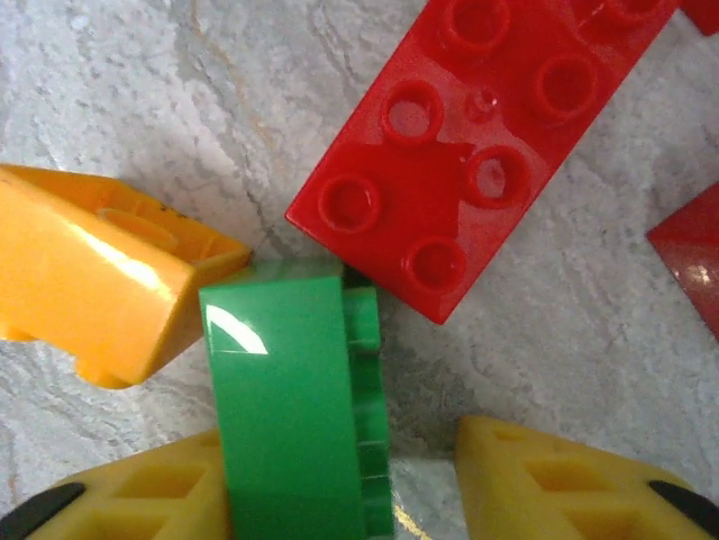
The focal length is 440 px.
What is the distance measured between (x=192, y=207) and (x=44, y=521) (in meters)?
0.056

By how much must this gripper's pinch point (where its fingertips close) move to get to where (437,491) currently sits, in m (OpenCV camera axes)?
(0.016, 0.013, 0.003)

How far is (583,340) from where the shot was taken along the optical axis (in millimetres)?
91

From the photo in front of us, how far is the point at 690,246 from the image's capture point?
0.079m

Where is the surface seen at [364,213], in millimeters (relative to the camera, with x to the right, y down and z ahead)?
(1, -9, 69)

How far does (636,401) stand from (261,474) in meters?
0.080

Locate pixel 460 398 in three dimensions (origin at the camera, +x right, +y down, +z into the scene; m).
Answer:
(0.021, 0.027, 0.093)

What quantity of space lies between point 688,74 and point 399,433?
9.2 cm

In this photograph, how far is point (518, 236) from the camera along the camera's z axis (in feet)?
0.291

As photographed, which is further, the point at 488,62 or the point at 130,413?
the point at 130,413

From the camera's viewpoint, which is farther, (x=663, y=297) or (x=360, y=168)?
(x=663, y=297)

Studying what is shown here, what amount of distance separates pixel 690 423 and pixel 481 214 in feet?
0.233

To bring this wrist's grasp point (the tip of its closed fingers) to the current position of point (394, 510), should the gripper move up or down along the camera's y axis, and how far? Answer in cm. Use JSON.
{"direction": "down", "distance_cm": 1.8}

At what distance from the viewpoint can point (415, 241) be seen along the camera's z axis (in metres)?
0.069

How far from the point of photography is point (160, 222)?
7.9cm

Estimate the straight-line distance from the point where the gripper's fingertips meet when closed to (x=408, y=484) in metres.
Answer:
0.015

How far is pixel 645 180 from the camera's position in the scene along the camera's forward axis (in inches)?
3.43

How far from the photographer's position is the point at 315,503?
0.062m

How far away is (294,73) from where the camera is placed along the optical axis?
0.278 feet

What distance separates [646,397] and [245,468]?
0.274 ft

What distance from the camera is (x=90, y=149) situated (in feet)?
0.284

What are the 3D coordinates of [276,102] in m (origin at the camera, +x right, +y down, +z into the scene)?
(-0.016, -0.033, 0.085)

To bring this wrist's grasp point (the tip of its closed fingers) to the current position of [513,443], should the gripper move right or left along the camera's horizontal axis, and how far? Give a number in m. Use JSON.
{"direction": "right", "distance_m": 0.025}

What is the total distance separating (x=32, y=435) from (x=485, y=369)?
0.325ft
